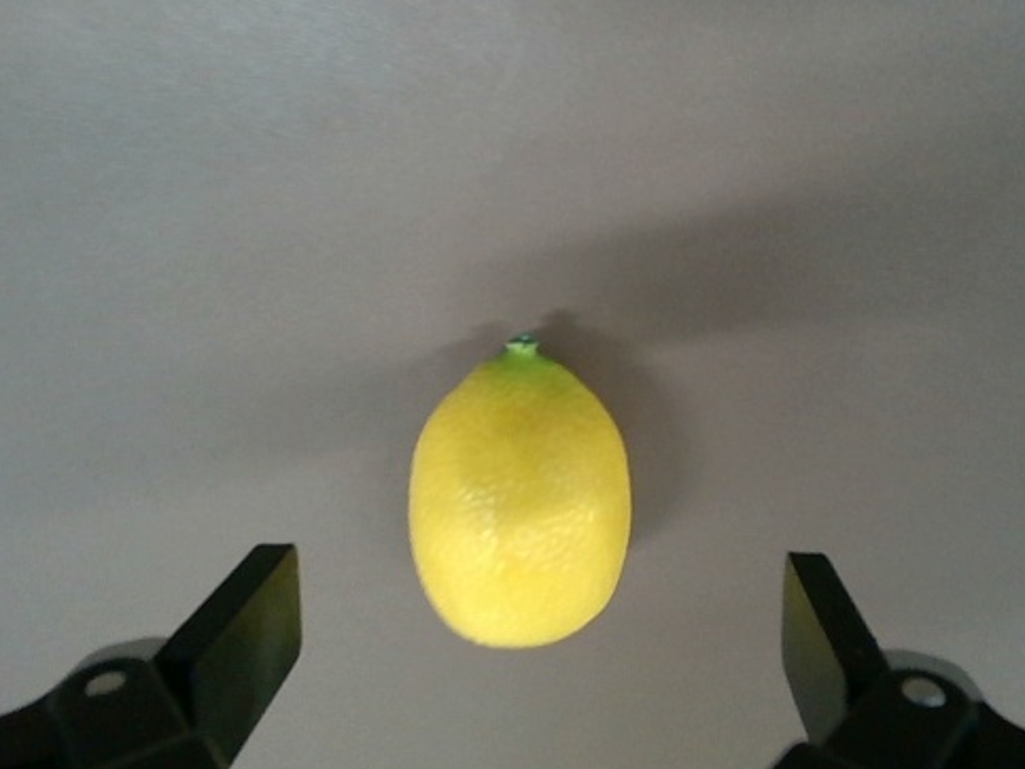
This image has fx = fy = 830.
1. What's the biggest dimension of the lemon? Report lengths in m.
0.084 meters
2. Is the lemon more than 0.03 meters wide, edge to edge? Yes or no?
Yes
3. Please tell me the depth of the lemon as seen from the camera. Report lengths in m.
0.202 meters
